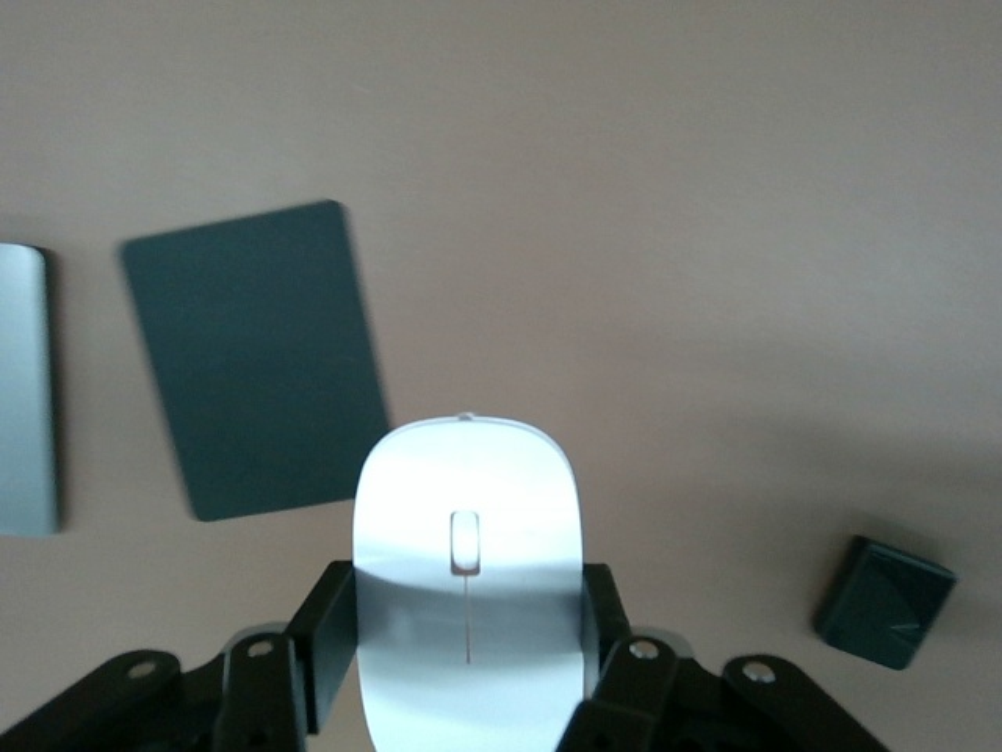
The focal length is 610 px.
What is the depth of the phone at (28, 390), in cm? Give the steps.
Physical size ≈ 21.0 cm
Edge pixels: (28, 246), (28, 535)
Size in the image = 535 - 246 = 289 px
Depth = focal length * physical size / size in the image = 610 * 21.0 / 289 = 44.3 cm
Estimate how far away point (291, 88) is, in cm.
39.5
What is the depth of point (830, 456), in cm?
43.1
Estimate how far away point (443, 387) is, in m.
0.428
